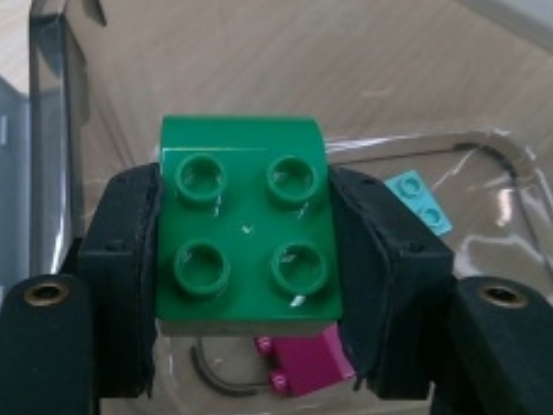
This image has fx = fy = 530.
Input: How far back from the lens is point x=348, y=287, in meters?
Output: 0.093m
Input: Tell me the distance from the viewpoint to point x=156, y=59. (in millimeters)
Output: 195mm
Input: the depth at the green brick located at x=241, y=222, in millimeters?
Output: 102mm
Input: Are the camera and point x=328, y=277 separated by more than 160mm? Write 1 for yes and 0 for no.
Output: 0
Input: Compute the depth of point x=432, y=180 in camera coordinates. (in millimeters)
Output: 278mm
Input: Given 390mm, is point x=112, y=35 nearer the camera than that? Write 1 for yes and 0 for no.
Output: 1
